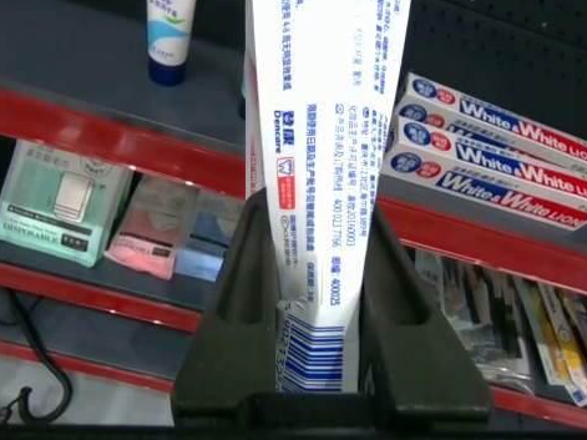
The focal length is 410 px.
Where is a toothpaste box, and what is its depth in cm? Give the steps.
Pixel: (445, 161)
Endpoints: (489, 204), (506, 149)
Size in pixels = sqrt((506 - 489)**2 + (204 - 149)**2) = 58 px
Real size ~ 5.2 cm
Distance = focal length * real size / size in pixels = 410 * 5.2 / 58 = 36.8 cm
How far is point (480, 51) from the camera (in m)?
0.532
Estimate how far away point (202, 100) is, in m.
0.383
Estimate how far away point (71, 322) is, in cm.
102.0
